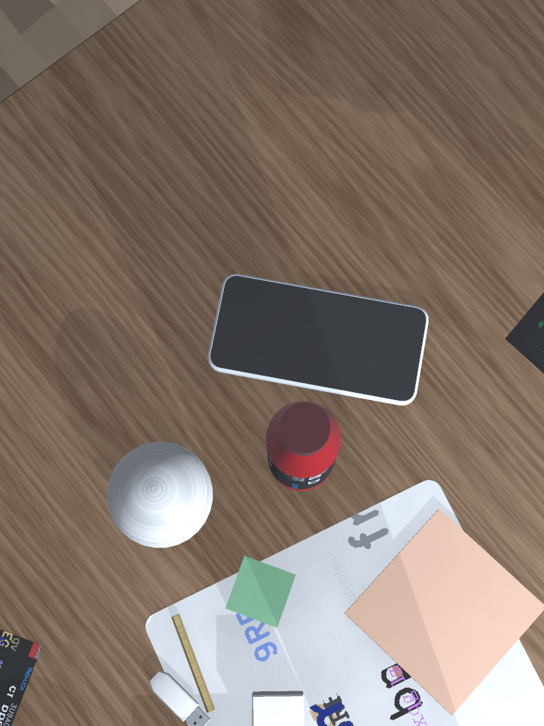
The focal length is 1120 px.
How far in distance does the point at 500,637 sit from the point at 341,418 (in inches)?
7.25

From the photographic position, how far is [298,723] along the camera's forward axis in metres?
0.719

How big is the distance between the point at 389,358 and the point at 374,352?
1.2 centimetres

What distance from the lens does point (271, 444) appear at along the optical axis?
68.9 centimetres

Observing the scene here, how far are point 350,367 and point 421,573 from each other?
0.495 ft

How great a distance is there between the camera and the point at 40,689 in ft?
2.486

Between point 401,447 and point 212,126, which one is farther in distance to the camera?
point 212,126

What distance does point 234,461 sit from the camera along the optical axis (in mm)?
790

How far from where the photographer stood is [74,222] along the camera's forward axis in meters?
0.829

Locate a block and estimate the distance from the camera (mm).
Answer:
(261, 591), 734 mm

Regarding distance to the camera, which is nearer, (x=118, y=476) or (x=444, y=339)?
(x=118, y=476)

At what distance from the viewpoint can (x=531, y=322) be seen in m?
0.642

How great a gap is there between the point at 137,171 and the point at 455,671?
424 millimetres

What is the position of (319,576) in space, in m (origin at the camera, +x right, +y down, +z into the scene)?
(0.033, 0.147, 0.772)

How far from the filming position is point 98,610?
769 mm

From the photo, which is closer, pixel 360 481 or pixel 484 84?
pixel 360 481

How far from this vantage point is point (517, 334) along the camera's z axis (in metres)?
0.676

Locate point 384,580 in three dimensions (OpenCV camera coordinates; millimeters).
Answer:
(77, 149, 765)
